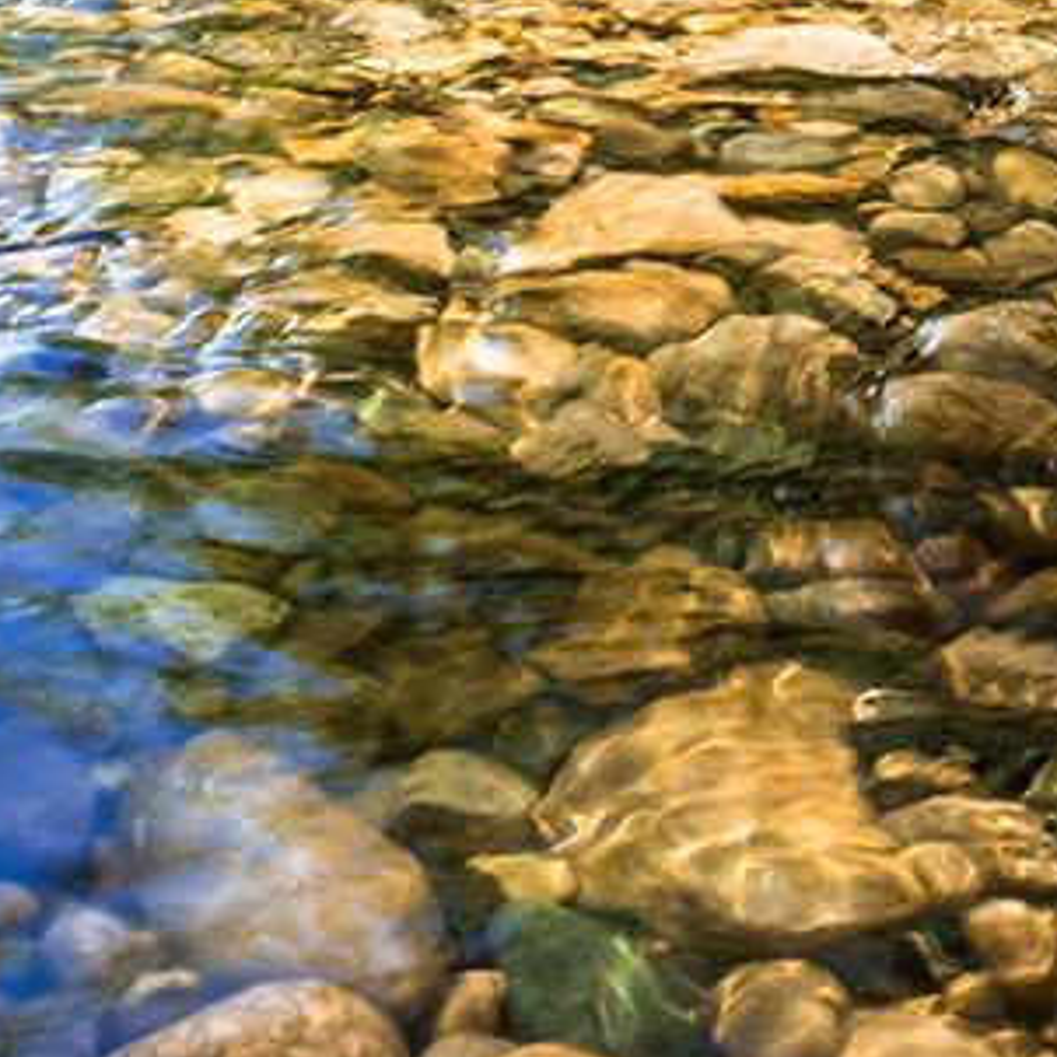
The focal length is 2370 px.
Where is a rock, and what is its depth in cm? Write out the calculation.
Position in the image: (733, 820)
Edge pixels: (551, 789), (901, 859)
Size in the image = sqrt((901 - 551)**2 + (859 - 789)**2) = 357 px
Real size ~ 22.4 cm
Depth = focal length * real size / size in the image = 2370 * 22.4 / 357 = 148.7 cm
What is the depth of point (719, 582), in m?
1.630
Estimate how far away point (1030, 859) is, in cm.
145.9
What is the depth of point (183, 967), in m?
1.421
